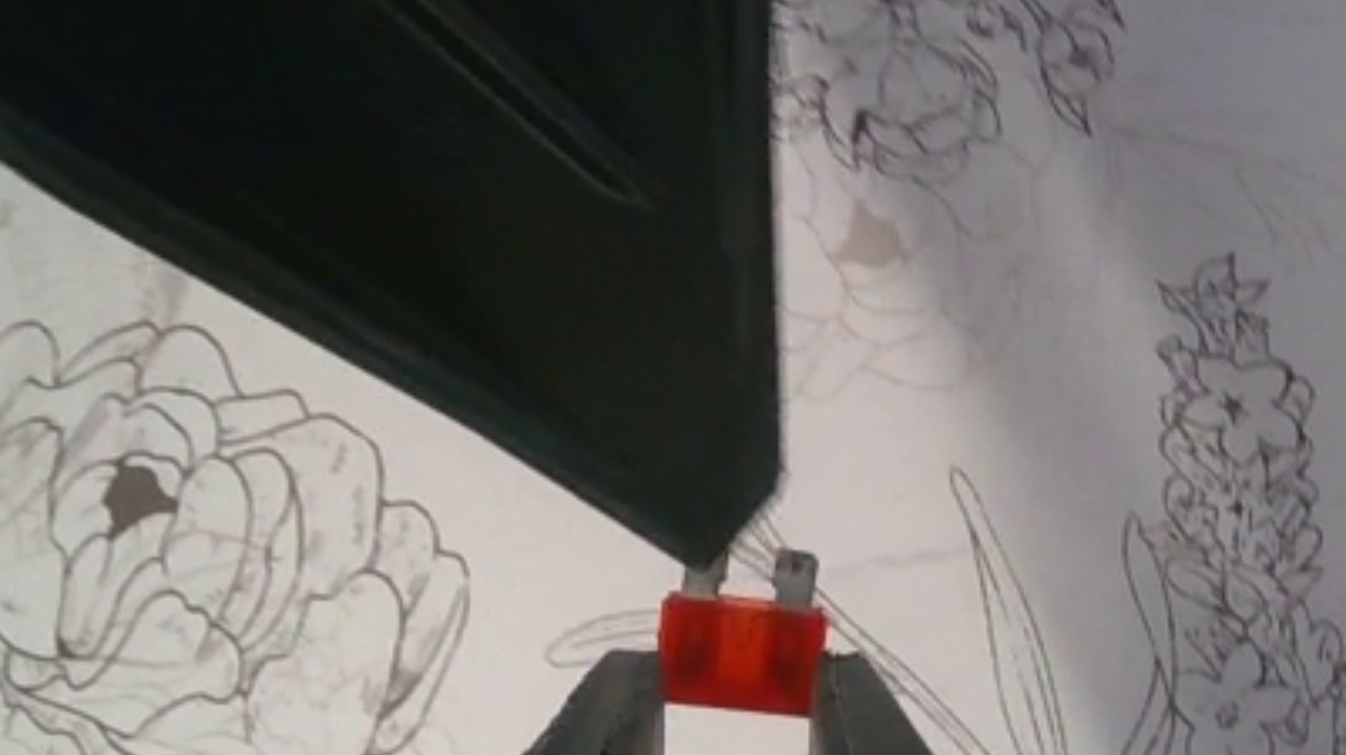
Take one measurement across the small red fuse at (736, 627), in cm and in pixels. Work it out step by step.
Physical size ≈ 1.8 cm
Edge pixels: (663, 620), (824, 637)
Size in the image = √((824 − 663)² + (637 − 620)²) = 162 px
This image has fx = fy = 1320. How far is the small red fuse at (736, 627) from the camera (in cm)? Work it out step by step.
Distance = focal length × physical size / size in the image = 1320 × 1.8 / 162 = 14.7 cm
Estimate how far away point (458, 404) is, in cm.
10.5
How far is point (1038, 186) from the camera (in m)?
0.241
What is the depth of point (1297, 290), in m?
0.234
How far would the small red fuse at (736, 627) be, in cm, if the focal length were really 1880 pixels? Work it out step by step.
Distance = focal length × physical size / size in the image = 1880 × 1.8 / 162 = 20.9 cm
